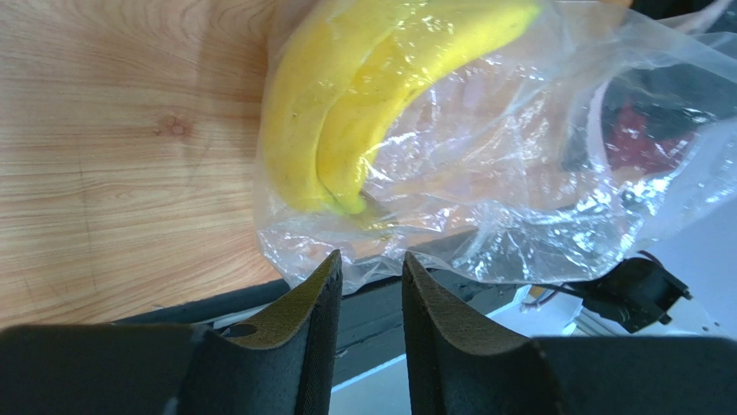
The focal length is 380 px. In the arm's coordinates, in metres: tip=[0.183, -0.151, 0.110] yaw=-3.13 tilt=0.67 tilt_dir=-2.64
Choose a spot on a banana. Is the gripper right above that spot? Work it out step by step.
Banana: at (346, 84)
Spot straight below the gripper: (315, 204)
Offset right in the image ≈ 0.019 m
Offset up in the image ≈ 0.056 m
Image right, in the arm's axes = (cos(yaw), sin(yaw)) = (cos(-3.13), sin(-3.13)) = (-1.000, -0.012)
Image up, in the arm's axes = (-sin(yaw), cos(yaw)) = (0.012, -1.000)
Move = offset right × image right + offset up × image up = 0.019 × (-1.000, -0.012) + 0.056 × (0.012, -1.000) = (-0.018, -0.056) m
Target = tip + move = (0.183, -0.151) + (-0.018, -0.056) = (0.165, -0.207) m
Length of the move = √((-0.018)² + (-0.056)²) = 0.059 m
Lined up (within 0.02 m)? 0.059 ≥ 0.02, so no
